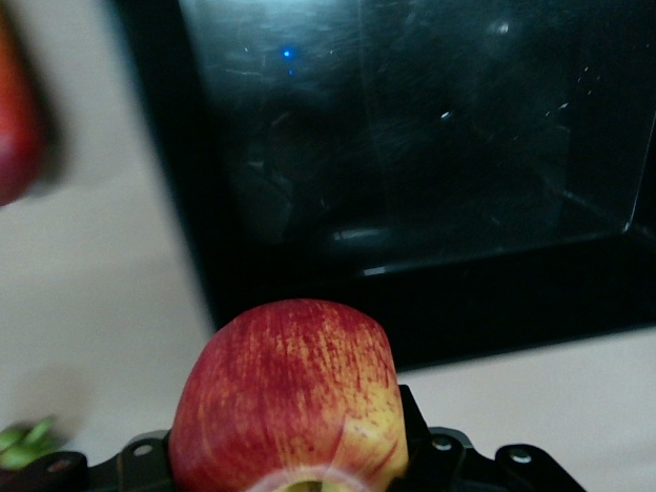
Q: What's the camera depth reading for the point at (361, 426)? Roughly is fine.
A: roughly 4 inches
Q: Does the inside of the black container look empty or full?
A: The black container looks empty.
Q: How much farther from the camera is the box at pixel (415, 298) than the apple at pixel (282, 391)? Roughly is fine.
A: roughly 8 inches
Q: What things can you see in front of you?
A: A red-and-yellow apple, a black tray, part of another red object, something green, and black gripper fingers.
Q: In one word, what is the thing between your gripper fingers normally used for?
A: Eating
